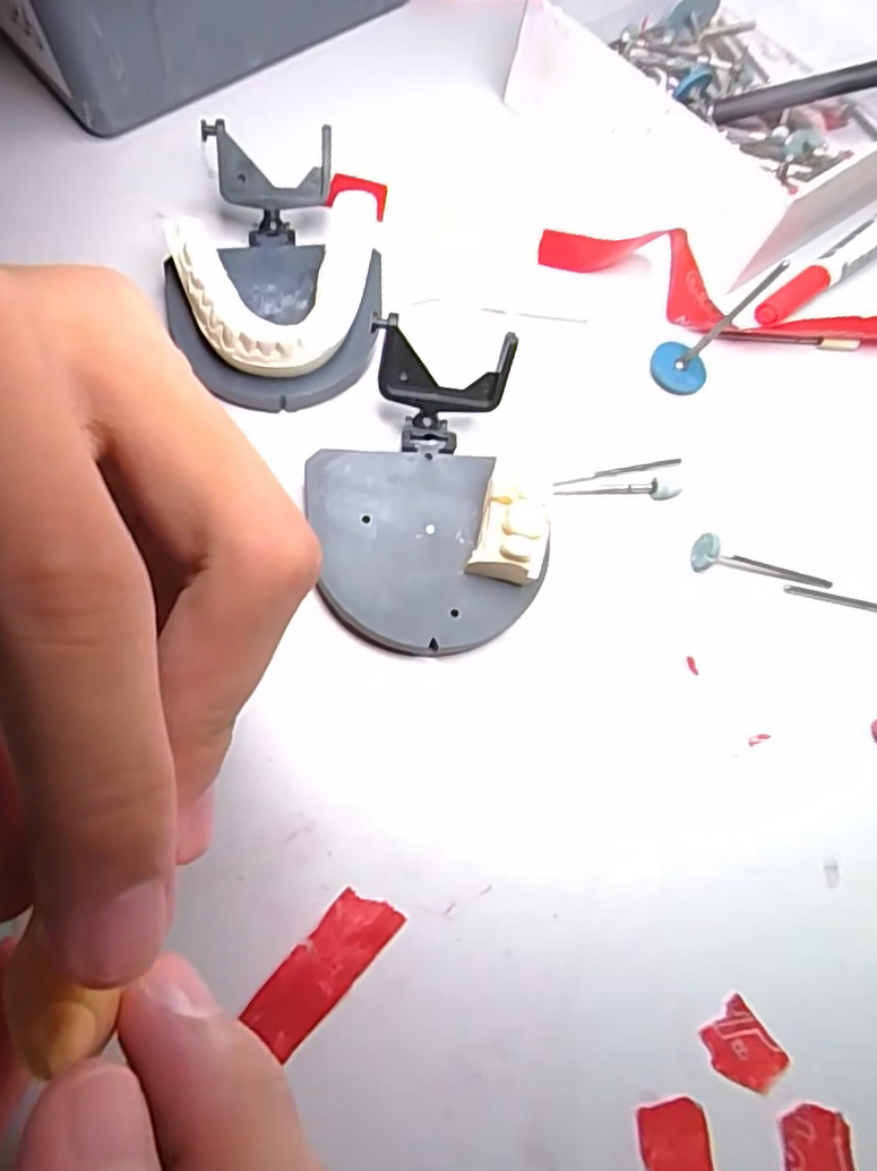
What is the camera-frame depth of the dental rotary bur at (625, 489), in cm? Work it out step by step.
Edges: (553, 491), (682, 490)
Actual span across the line of sight: about 4.0 cm
Span in pixels = sqrt((682 - 553)^2 + (491 - 490)^2) = 129 px
Focal length: about 690 px
Depth = focal length * actual span / span in pixels = 690 * 4.0 / 129 = 21.4 cm
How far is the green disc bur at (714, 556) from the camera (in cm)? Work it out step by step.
Edges: (690, 564), (833, 583)
Actual span across the line of sight: about 4.2 cm
Span in pixels = sqrt((833 - 690)^2 + (583 - 564)^2) = 144 px
Depth = focal length * actual span / span in pixels = 690 * 4.2 / 144 = 20.1 cm
